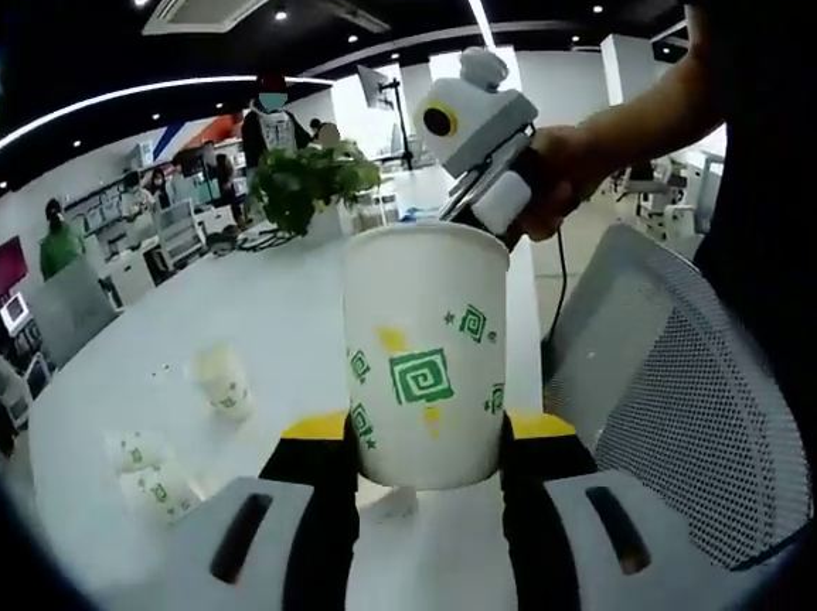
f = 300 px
The real-world width of the paper cup near x=424, y=282 is close to 53 millimeters.
As far as I can tell, the paper cup near x=424, y=282 is 91 millimeters from the camera.
The camera is separated from the plant by 672 millimeters.
